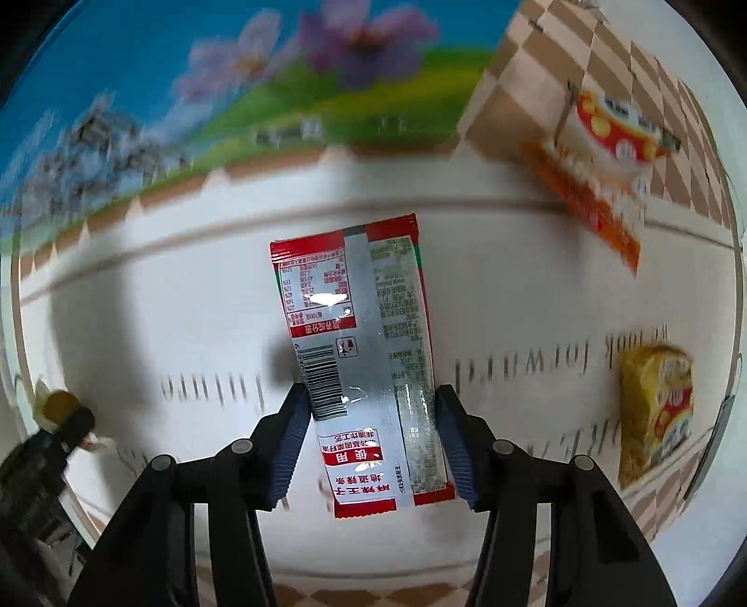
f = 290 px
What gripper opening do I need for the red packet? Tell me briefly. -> Somewhere near 51 millimeters.
